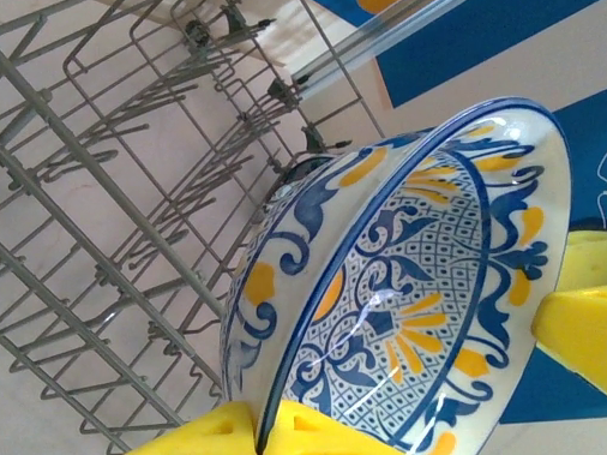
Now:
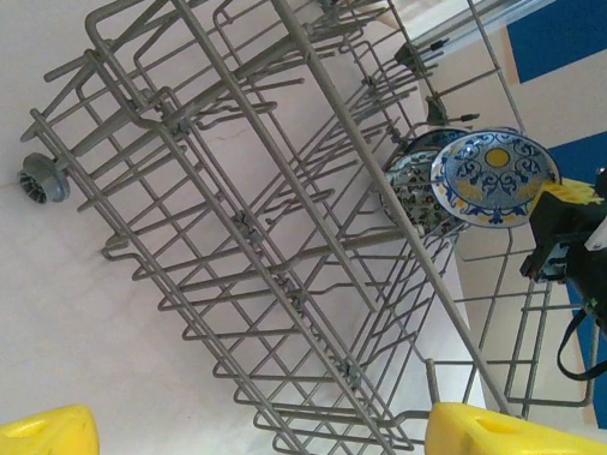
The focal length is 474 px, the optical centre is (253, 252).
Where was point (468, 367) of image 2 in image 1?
hidden
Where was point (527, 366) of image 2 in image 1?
hidden
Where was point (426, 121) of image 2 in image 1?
[306, 150]
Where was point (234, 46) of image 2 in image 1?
[90, 94]
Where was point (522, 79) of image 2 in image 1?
[395, 104]
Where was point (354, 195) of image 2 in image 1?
[235, 227]
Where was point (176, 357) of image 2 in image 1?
[44, 416]
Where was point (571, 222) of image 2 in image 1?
hidden
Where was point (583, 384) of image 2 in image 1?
hidden
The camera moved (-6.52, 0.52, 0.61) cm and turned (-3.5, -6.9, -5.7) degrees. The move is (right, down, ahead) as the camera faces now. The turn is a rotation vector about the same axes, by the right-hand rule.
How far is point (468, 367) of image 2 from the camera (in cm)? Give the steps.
Match in image 1: hidden, so can't triangulate
Depth: about 68.7 cm
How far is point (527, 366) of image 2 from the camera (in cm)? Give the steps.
Match in image 1: hidden, so can't triangulate
Depth: about 74.0 cm
